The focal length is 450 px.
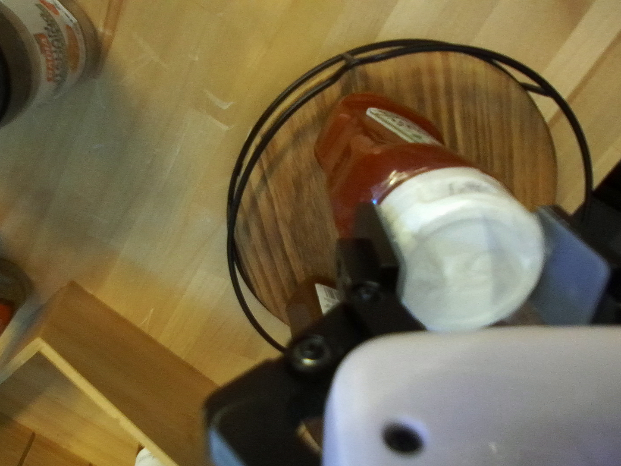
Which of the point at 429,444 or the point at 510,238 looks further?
the point at 510,238

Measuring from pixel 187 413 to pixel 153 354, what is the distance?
0.052 meters

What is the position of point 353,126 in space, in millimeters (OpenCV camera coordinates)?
(22, -54, 232)

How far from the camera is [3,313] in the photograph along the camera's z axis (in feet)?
0.941

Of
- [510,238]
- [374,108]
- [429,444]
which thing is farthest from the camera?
[374,108]

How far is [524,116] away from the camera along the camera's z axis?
301 mm

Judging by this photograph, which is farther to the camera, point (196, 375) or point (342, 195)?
point (196, 375)

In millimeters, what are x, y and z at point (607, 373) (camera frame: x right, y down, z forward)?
(52, 25, 84)

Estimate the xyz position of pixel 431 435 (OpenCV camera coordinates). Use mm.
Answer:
(19, 32, 73)

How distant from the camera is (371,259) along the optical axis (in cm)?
13.7

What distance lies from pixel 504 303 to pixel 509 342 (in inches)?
2.78

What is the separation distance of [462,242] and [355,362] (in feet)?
0.244

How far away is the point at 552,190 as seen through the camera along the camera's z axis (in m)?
0.332

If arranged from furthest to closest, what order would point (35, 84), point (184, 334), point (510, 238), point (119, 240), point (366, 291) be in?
1. point (184, 334)
2. point (119, 240)
3. point (35, 84)
4. point (510, 238)
5. point (366, 291)

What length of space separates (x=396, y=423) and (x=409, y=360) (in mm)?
15

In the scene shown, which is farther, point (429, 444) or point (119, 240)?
point (119, 240)

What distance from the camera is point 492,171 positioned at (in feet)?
1.039

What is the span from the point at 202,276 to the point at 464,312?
0.232m

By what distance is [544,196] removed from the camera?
332 mm

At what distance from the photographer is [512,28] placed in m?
0.300

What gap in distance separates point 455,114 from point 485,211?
167mm

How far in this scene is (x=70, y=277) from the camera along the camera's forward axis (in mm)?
328

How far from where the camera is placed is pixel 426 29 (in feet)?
0.954
